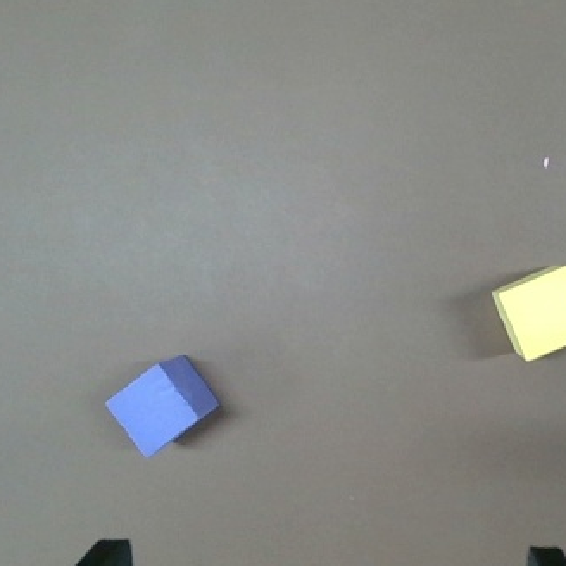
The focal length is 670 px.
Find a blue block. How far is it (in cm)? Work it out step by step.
Position in the image: (169, 397)
Edges: (126, 430), (200, 376)
Size in the image = √((200 − 126)² + (430 − 376)²) = 92 px
Actual size ≈ 7.8 cm
Depth = focal length × actual size / size in the image = 670 × 7.8 / 92 = 56.8 cm
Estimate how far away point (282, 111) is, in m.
0.597
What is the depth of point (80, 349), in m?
0.626
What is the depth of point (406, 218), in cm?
59.6
